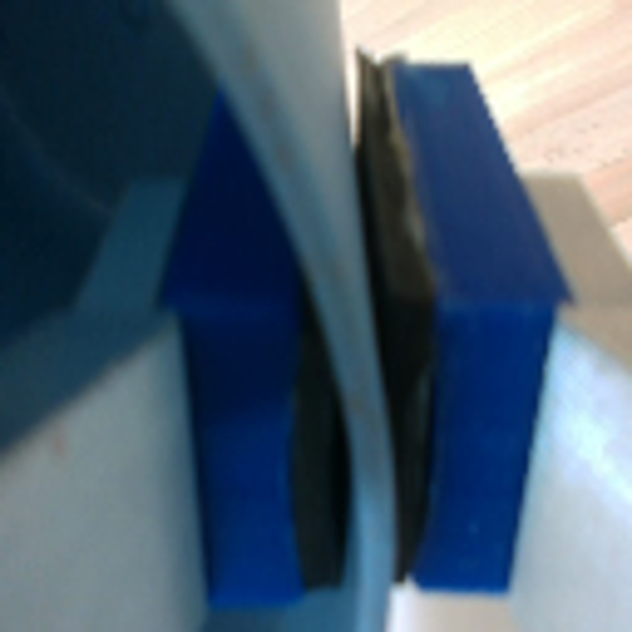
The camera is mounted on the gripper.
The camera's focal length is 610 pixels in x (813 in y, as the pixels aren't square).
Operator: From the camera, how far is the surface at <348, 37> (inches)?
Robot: 14.9 inches
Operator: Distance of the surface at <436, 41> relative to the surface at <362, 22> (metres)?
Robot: 0.047 metres
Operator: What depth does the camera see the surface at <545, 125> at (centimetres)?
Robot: 40.0 centimetres
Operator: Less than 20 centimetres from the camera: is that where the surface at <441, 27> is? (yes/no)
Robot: no
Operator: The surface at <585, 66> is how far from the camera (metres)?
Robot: 0.383 metres
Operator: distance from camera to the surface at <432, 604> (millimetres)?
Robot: 554 millimetres
